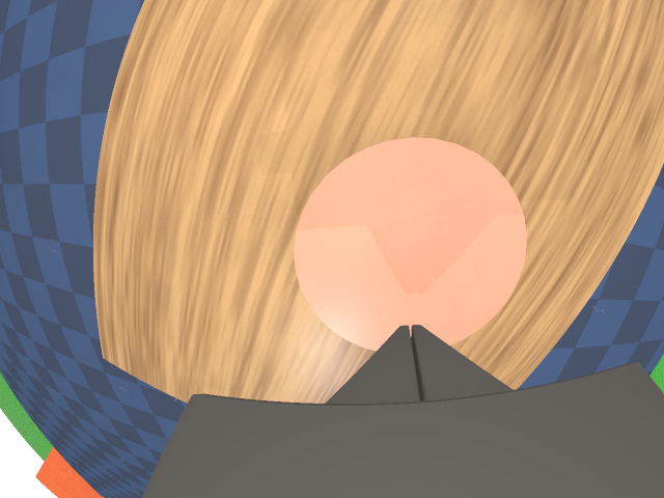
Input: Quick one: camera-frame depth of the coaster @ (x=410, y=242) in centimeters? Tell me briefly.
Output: I'd say 10.9 cm.
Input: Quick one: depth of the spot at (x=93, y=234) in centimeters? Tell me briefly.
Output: I'd say 12.6 cm.
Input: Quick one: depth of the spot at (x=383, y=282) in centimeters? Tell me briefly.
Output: I'd say 11.7 cm.
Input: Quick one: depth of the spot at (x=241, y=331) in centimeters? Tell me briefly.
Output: I'd say 13.7 cm.
